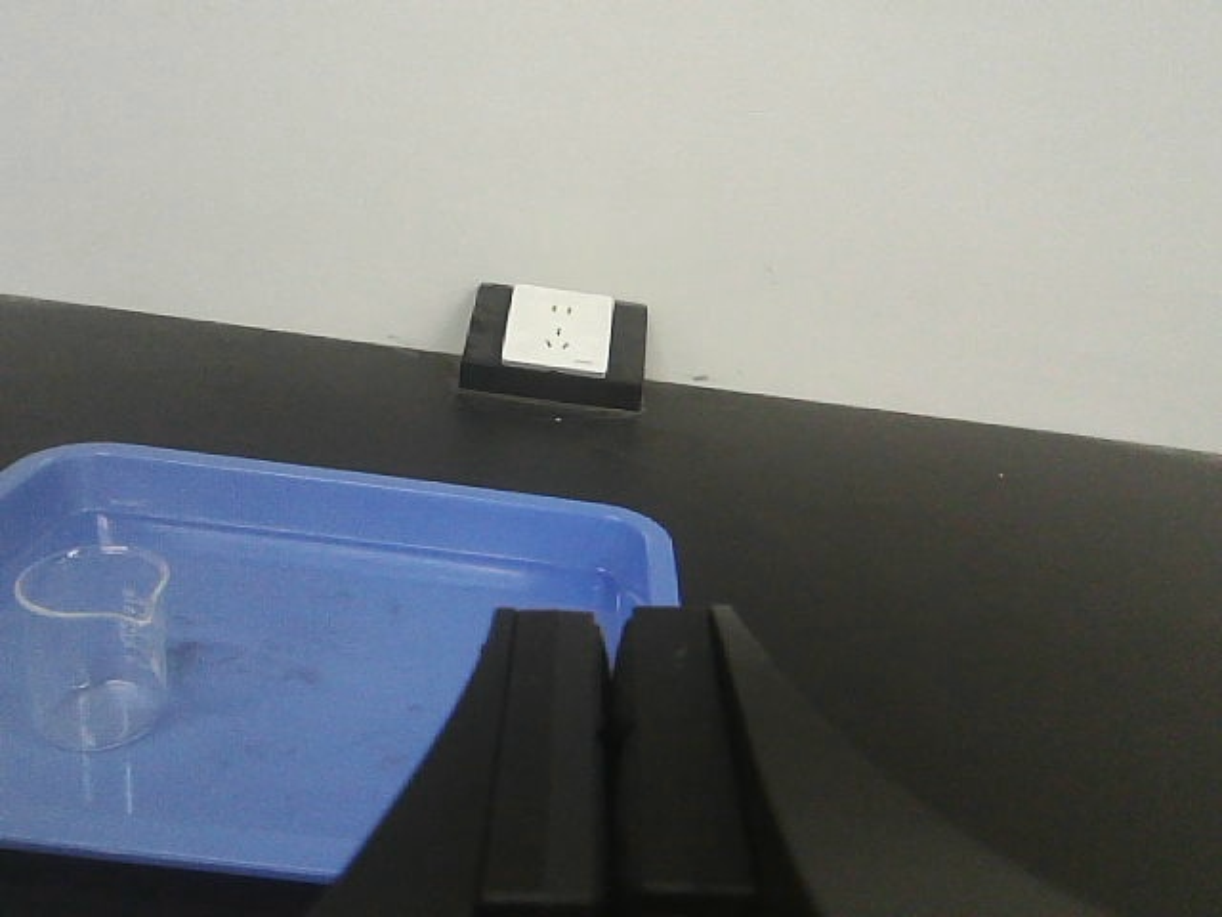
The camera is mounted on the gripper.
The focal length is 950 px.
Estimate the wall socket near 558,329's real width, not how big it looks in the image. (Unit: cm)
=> About 8.4 cm
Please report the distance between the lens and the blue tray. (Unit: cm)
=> About 45.3 cm
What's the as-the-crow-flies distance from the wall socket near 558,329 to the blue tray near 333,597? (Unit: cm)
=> About 37.0 cm
